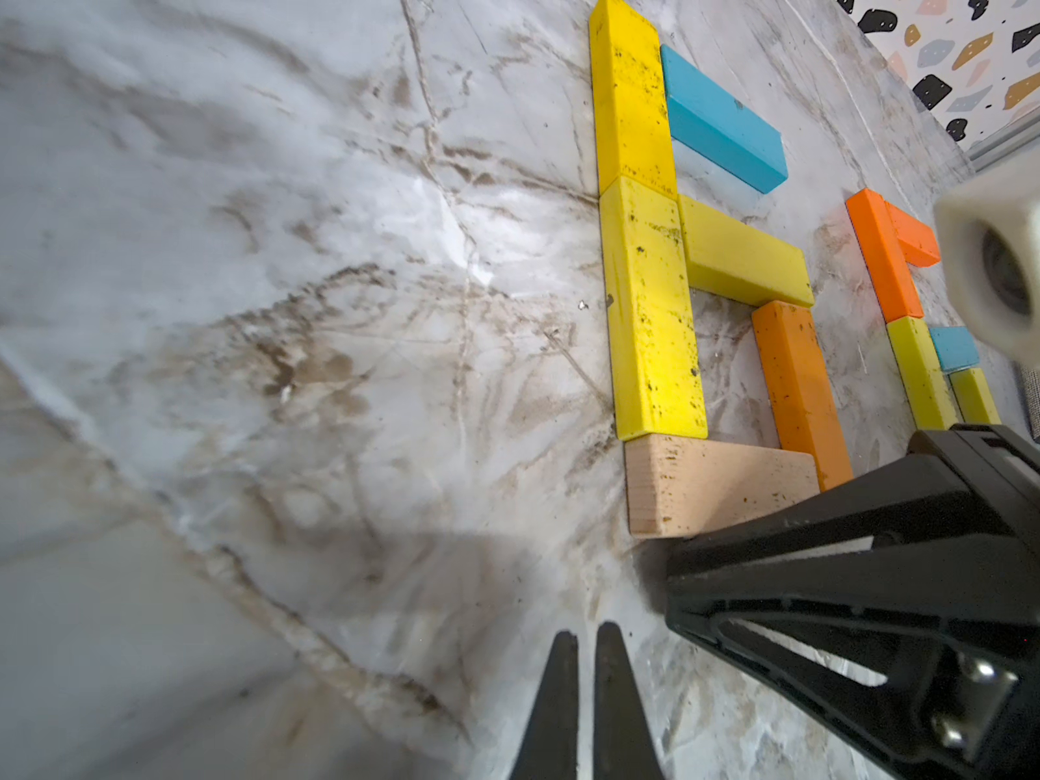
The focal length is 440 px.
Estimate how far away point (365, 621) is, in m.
0.094
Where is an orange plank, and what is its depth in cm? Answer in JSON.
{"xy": [797, 391], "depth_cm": 19.0}
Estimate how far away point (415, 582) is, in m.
0.101
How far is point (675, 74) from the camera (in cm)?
19.7
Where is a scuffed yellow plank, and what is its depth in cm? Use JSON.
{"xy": [654, 310], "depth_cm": 14.8}
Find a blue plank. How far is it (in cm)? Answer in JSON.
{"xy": [719, 118], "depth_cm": 21.0}
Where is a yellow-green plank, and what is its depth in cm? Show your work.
Pixel: (742, 261)
Edges: (725, 297), (756, 228)
Span in the image = sqrt((756 - 725)^2 + (297 - 228)^2) = 76 px
True span: about 3.5 cm
Distance = focal length * true span / span in the image = 440 * 3.5 / 76 = 20.3 cm
